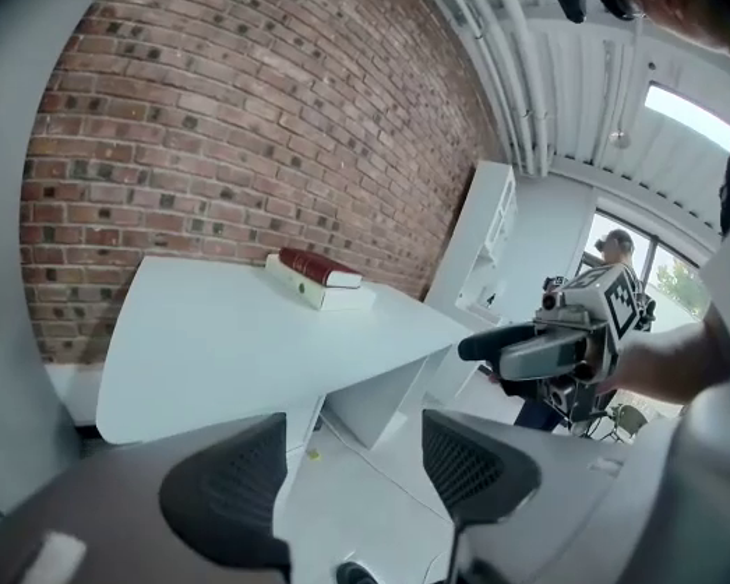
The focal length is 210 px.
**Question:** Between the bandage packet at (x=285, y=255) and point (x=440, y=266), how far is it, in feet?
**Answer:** No bandage packet in view.

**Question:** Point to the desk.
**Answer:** (x=237, y=351)

